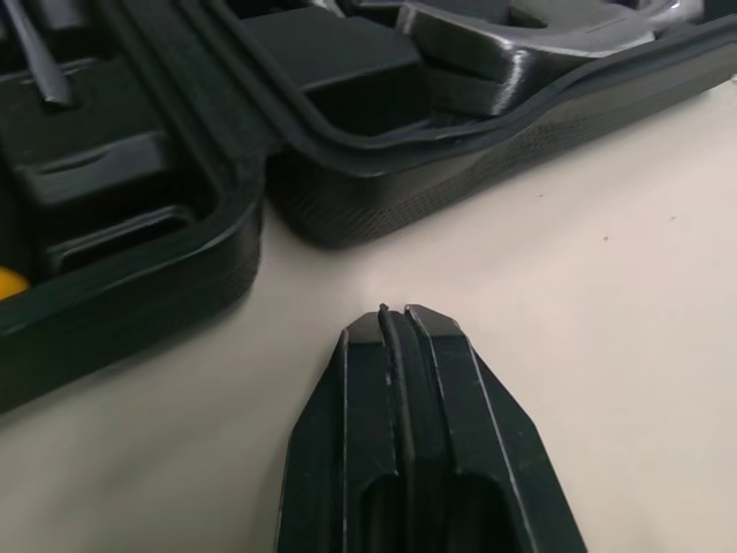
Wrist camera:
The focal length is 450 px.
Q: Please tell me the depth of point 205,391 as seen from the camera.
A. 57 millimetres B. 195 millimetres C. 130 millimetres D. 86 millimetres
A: D
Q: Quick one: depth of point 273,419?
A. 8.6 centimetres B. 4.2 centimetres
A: A
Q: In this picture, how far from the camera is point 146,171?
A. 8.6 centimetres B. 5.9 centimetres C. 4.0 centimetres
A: A
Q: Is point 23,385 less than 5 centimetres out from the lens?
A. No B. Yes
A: A
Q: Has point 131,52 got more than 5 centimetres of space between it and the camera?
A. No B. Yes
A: B
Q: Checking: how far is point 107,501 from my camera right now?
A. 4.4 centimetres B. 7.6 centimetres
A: B
